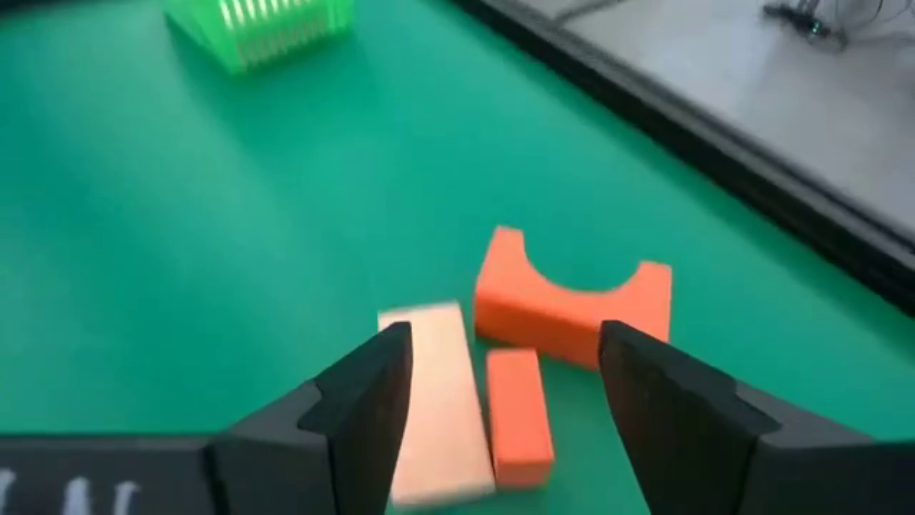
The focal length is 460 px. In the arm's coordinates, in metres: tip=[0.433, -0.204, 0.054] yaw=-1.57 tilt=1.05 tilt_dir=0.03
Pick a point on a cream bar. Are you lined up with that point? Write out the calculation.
Cream bar: pixel (435, 401)
Where the gripper would land if lowered straight down: (499, 394)
Gap right in the image: about -0.020 m
Gap up in the image: about 0.003 m
Image right, in the arm's axes = (cos(yaw), sin(yaw)) = (cos(-1.57), sin(-1.57)) = (0.001, -1.000)
Image up, in the arm's axes = (-sin(yaw), cos(yaw)) = (1.000, 0.001)
Move = gap right * image right + gap up * image up = -0.020 * (0.001, -1.000) + 0.003 * (1.000, 0.001) = (0.003, 0.020) m
Target = tip + move = (0.433, -0.204) + (0.003, 0.020) = (0.436, -0.184) m
Length of the move = sqrt(0.003^2 + 0.020^2) = 0.02022 m
Lined up (within 0.02 m)? 0.02022 >= 0.02, so no
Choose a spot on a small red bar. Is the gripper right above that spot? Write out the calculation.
Small red bar: pixel (518, 415)
Where the gripper would land if lowered straight down: (499, 394)
Gap right in the image: about 0.005 m
Gap up in the image: about -0.006 m
Image right, in the arm's axes = (cos(yaw), sin(yaw)) = (cos(-1.57), sin(-1.57)) = (0.001, -1.000)
Image up, in the arm's axes = (-sin(yaw), cos(yaw)) = (1.000, 0.001)
Move = gap right * image right + gap up * image up = 0.005 * (0.001, -1.000) + (-0.006) * (1.000, 0.001) = (-0.006, -0.005) m
Target = tip + move = (0.433, -0.204) + (-0.006, -0.005) = (0.427, -0.209) m
Length of the move = sqrt((-0.006)^2 + (-0.005)^2) = 0.008 m
Lined up (within 0.02 m)? 0.008 < 0.02, so yes
